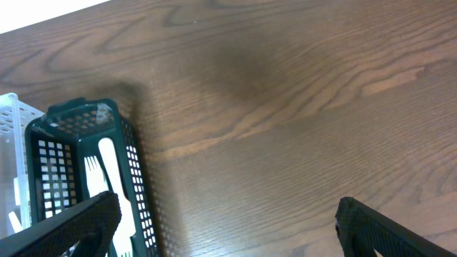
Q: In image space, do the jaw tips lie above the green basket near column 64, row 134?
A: no
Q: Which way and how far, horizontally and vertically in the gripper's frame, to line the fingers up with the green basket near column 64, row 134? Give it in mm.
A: 252 to the left / 86 down
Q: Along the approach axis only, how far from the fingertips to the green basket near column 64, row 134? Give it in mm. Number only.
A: 245
